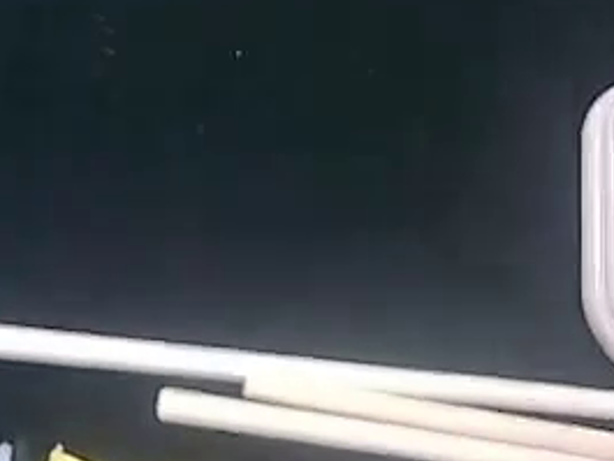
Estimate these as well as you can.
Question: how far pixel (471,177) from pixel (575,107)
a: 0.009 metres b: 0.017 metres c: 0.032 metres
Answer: c

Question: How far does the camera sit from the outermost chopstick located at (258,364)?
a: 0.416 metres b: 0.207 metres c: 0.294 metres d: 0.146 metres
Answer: b

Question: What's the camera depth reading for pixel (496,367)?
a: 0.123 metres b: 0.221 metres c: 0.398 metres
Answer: b

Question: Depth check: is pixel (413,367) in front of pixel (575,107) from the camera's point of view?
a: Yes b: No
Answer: a

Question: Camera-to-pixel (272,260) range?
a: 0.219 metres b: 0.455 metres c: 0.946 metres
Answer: a

